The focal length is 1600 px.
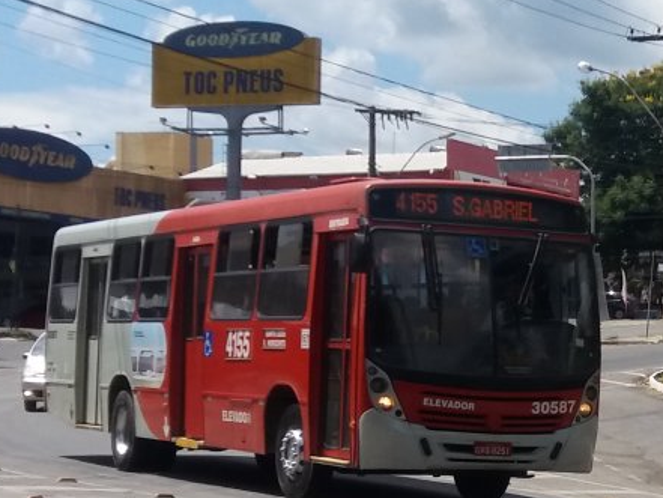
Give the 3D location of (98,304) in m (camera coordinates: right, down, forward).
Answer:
(-3.21, 0.77, 21.93)

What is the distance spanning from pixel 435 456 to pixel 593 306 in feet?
7.79

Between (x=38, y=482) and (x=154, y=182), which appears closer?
(x=38, y=482)

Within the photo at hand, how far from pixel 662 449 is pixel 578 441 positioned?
1198cm

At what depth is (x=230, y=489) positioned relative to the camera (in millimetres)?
18413

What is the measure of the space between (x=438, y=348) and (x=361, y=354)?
765 millimetres

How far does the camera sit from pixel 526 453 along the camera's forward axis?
15.9m

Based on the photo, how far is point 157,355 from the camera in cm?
1973

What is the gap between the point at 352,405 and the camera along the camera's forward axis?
15473mm

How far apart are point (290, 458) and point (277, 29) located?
55.0 metres

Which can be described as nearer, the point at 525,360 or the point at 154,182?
the point at 525,360

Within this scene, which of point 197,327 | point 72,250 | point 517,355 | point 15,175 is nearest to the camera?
point 517,355

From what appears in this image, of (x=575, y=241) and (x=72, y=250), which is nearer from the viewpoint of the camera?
(x=575, y=241)

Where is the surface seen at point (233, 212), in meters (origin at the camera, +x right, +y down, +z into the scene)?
(-1.13, -0.42, 18.44)

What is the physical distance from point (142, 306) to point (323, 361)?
15.9ft

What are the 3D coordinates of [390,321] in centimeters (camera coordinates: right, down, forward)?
(57, 70, 1548)

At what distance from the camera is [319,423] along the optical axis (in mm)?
16078

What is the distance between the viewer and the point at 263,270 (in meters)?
17.5

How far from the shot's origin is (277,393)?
1697cm

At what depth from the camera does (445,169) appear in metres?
72.2

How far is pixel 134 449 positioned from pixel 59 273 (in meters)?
3.93

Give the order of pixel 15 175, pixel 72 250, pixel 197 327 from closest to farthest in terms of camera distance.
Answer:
pixel 197 327, pixel 72 250, pixel 15 175

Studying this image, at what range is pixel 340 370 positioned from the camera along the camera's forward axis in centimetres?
1585
